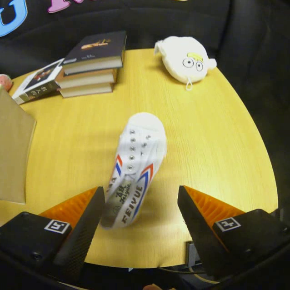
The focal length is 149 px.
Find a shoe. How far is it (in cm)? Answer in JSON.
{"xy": [135, 169], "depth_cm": 23.4}
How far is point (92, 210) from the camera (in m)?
0.103
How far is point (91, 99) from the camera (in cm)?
39.6
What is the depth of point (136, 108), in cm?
36.1
